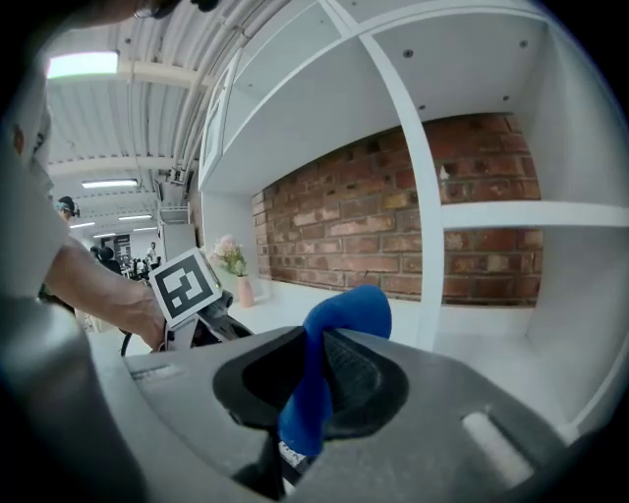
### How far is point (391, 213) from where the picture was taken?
about 14.9 inches

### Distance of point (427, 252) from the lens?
about 3.6 inches

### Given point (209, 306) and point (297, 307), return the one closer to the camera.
point (209, 306)

